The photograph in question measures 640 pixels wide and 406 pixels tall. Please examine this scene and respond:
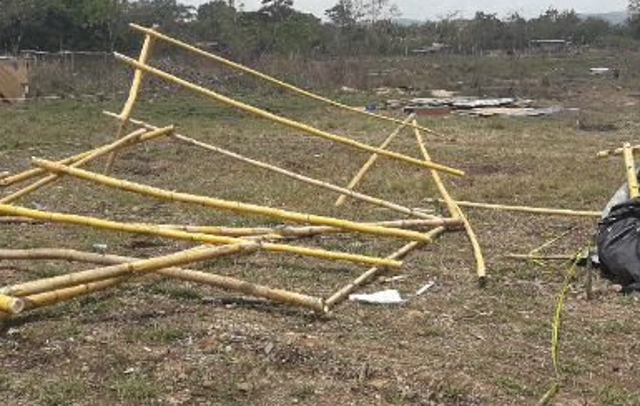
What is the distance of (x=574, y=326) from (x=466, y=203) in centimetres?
289

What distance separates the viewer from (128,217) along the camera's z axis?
6.71 m

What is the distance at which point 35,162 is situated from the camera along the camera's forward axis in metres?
5.10

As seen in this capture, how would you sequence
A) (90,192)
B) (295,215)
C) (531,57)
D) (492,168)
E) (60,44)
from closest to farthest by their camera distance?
1. (295,215)
2. (90,192)
3. (492,168)
4. (60,44)
5. (531,57)

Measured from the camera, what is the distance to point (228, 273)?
198 inches

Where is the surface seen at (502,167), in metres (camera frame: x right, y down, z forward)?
(2.46, -0.48, 9.58)

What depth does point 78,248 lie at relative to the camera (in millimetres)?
5667

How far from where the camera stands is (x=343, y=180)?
344 inches

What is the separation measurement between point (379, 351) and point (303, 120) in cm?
1149

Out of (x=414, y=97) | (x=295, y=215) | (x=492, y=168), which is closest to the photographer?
(x=295, y=215)

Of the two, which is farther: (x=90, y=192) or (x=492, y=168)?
(x=492, y=168)

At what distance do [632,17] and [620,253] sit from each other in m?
47.5

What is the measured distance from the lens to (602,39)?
4256cm

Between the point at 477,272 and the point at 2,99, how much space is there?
14692mm

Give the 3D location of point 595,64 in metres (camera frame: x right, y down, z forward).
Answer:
(12.40, -6.23, 31.61)

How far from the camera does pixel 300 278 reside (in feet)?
16.2

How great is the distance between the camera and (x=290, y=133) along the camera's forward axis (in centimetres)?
1311

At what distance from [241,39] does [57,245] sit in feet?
83.7

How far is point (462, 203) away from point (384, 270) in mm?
2116

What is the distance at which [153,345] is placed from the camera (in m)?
3.79

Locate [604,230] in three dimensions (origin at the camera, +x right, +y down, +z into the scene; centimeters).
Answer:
(197, 19, 494)

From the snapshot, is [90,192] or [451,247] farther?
[90,192]

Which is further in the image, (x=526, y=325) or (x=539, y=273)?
(x=539, y=273)
